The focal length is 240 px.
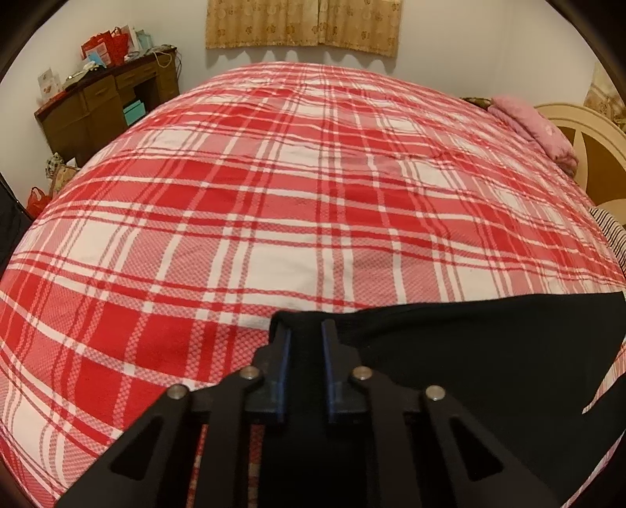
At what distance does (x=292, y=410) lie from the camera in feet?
0.326

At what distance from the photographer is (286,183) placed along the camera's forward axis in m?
0.202

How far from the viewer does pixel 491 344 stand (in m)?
0.124

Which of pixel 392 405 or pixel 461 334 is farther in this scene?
pixel 461 334

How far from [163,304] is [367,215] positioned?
0.533ft

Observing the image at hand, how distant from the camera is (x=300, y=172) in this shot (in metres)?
0.214

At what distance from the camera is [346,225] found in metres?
0.178

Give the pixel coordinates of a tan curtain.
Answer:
[303, 23]

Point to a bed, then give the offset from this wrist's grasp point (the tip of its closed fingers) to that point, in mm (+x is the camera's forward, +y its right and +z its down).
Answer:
(273,187), offset (65, -27, -102)

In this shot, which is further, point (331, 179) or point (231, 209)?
point (331, 179)

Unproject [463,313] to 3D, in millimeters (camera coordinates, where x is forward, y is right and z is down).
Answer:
(130, 104, 31)

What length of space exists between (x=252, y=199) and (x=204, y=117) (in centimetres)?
20.2

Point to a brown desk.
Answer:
[105,102]

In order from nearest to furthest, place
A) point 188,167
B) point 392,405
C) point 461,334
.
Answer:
point 392,405 < point 461,334 < point 188,167

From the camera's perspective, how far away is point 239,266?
0.144m

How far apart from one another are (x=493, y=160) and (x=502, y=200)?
18.1 centimetres

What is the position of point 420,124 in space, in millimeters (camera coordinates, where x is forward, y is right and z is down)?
(364, 223, -273)

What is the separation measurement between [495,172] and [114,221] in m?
0.525

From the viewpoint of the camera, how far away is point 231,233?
15.9 cm

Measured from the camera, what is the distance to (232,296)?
0.131m
